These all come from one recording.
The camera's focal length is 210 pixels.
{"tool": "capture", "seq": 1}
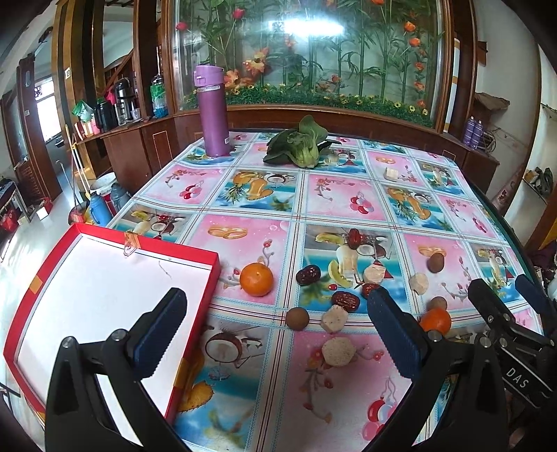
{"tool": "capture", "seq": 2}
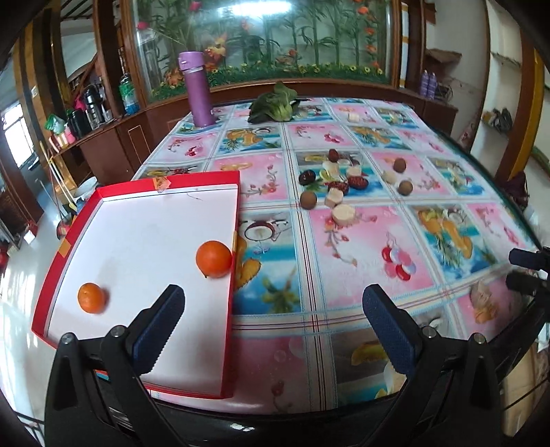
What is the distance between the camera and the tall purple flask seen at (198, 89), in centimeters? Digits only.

43.7

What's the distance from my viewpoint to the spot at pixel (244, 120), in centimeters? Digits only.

50.5

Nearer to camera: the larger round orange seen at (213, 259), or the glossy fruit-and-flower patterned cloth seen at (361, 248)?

larger round orange

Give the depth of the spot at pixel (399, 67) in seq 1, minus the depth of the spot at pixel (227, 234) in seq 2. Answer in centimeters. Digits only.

65.3

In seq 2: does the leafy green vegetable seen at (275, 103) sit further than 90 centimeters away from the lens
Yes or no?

No.

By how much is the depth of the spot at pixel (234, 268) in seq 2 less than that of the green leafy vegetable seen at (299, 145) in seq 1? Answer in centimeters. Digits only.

19.7

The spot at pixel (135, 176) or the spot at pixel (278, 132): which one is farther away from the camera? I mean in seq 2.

spot at pixel (278, 132)

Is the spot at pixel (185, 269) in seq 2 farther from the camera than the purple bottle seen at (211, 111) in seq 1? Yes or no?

No.

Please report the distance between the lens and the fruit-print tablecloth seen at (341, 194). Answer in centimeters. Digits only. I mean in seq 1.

34.5

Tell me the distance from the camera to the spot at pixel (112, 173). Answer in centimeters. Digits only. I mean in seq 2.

123.9

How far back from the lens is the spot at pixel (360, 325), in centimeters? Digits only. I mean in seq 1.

17.9

